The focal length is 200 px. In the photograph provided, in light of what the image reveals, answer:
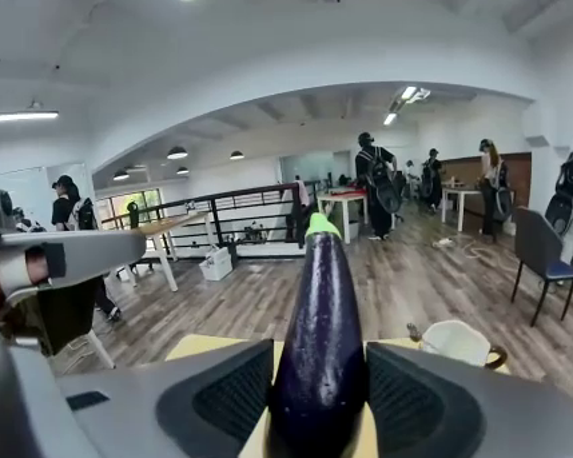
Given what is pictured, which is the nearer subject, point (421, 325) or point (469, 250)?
point (421, 325)

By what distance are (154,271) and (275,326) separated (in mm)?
2628

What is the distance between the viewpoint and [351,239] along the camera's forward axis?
3.14 m

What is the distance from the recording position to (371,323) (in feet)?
4.12

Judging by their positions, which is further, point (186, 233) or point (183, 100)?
point (186, 233)

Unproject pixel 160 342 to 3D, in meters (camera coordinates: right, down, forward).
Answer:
(-1.081, 0.914, 1.445)

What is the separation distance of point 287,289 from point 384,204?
6.106ft

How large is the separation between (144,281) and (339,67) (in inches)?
153.92

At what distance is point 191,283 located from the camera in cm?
244.7

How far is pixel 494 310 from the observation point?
3.270 feet

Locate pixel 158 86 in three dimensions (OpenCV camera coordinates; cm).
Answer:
(-216.5, -233.7, 277.7)

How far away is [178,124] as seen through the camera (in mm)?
2867

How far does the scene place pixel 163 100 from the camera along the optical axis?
2812 mm

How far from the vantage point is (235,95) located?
8.182ft

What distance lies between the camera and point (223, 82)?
2.49 meters

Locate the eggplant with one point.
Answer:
(318,341)

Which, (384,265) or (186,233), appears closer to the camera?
(384,265)

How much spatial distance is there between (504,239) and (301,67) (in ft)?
12.99
